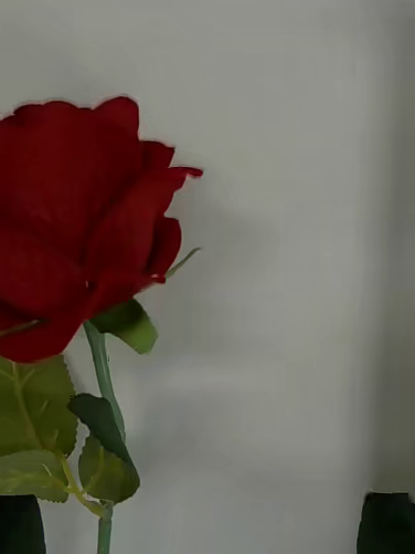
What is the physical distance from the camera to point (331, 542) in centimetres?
22.1

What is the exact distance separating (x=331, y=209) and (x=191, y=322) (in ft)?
0.26

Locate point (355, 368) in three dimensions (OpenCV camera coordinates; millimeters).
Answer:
(70, 43, 206)

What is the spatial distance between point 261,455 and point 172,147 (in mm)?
147

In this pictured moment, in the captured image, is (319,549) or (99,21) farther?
(319,549)

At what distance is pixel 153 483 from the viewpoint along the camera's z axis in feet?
0.67

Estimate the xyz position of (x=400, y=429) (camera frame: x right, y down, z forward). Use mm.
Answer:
(95, 75, 214)

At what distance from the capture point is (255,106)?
182mm

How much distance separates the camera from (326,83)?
0.18m

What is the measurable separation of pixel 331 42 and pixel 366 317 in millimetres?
119

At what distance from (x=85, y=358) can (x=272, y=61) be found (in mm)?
148

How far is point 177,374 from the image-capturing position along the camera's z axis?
196 mm

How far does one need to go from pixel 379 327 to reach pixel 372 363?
0.02 metres

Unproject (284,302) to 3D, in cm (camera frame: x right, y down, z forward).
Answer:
(3.4, 1.2, 19.7)

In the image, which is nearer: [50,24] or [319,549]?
[50,24]

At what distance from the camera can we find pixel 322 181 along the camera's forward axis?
0.625 ft

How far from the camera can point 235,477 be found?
0.682 ft

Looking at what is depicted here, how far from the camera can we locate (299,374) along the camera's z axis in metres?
0.20

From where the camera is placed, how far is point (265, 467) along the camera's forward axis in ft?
0.69

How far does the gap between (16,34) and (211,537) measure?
24.1 cm
